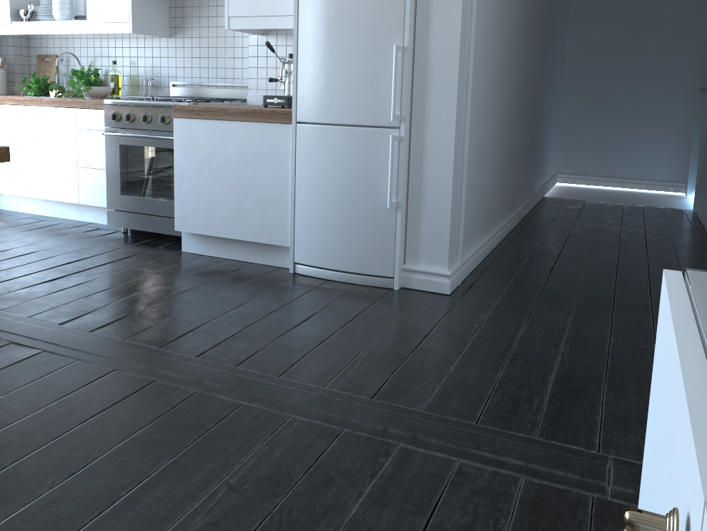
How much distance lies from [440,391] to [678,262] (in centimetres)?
252

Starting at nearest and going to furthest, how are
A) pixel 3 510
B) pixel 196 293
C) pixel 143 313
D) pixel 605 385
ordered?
pixel 3 510
pixel 605 385
pixel 143 313
pixel 196 293

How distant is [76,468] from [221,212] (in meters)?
2.03

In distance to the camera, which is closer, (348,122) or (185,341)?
(185,341)

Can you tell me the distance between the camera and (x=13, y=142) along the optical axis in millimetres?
4578

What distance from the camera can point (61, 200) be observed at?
14.8 feet

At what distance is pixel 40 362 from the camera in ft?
7.51

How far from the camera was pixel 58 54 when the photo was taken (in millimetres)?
4876

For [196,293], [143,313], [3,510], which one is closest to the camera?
[3,510]

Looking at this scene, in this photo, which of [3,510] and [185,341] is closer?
[3,510]

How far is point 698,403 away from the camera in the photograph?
0.53m

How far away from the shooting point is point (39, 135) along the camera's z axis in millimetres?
4456

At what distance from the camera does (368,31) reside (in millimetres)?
2936

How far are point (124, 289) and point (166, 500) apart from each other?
5.62 ft

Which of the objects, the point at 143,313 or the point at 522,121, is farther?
the point at 522,121

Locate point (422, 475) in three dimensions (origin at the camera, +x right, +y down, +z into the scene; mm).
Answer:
(180, 540, 1715)

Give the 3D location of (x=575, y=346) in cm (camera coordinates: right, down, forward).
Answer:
(89, 32, 258)

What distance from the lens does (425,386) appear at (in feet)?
7.24

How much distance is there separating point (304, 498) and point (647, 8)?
6880mm

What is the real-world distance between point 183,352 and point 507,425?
3.92 feet

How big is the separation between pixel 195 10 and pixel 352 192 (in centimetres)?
212

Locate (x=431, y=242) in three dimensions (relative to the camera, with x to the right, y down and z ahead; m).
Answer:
(0.39, -0.12, 3.16)

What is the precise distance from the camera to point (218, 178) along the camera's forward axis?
11.5 ft
